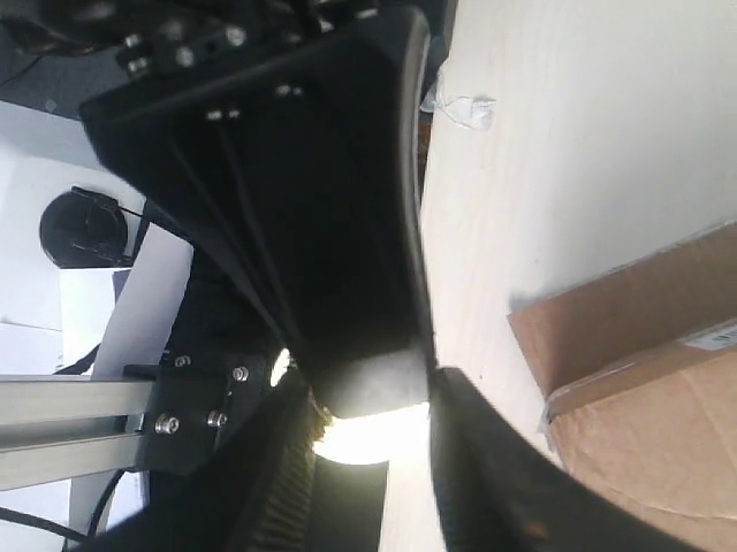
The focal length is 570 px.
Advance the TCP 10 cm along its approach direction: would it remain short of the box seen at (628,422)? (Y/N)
N.
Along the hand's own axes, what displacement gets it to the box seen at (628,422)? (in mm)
85 mm right; 44 mm down; 56 mm forward.
